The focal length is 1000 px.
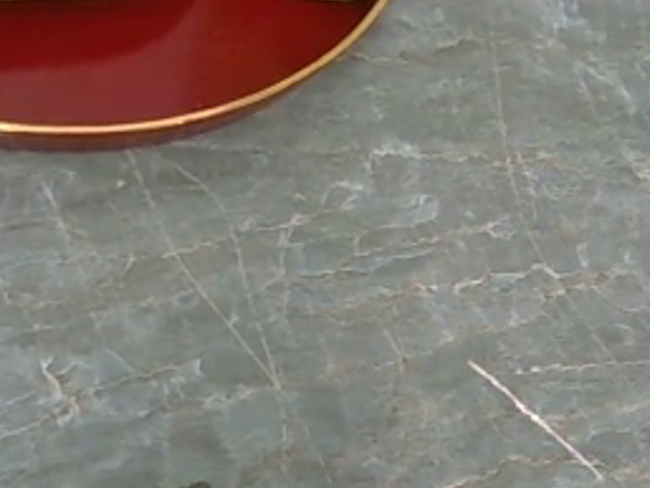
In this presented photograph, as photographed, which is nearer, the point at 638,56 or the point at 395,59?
the point at 395,59

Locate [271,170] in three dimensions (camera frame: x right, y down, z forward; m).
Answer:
(-0.019, -0.027, 0.399)

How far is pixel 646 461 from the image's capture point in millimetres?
375

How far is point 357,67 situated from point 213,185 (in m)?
0.09

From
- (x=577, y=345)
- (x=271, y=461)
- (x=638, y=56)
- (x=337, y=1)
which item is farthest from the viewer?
(x=638, y=56)

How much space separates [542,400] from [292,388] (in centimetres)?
9.8

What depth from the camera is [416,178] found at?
0.41 meters

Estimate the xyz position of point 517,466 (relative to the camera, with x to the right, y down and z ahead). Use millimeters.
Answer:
(72, 84, 364)

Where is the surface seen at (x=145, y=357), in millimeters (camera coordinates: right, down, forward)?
(-60, 40, 354)

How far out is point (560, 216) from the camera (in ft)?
1.38

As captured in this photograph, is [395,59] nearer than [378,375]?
No

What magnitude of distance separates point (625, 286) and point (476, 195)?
0.07m

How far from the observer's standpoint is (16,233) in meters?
0.37

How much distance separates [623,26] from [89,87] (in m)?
0.25

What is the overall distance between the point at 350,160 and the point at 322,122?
0.063 feet

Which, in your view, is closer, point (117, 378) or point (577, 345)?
point (117, 378)

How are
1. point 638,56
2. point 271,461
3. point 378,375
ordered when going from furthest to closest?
point 638,56 → point 378,375 → point 271,461

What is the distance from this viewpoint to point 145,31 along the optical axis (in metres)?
0.40

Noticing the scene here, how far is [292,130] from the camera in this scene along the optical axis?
0.41 meters

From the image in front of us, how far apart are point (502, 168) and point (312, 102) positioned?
8.3cm

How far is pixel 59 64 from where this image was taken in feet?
1.27

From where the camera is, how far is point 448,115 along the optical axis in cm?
43.1

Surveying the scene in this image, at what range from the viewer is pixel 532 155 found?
43.2cm
